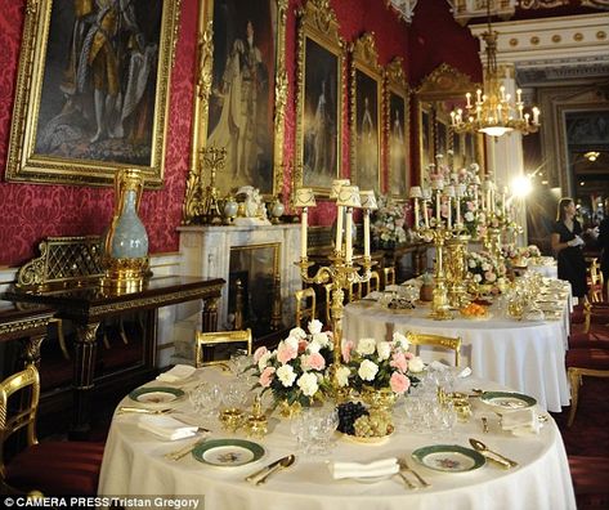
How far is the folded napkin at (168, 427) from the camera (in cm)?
174.5
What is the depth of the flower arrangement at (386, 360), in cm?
196.8
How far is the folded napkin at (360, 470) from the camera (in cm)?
143.8
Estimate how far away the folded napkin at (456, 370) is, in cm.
241.6
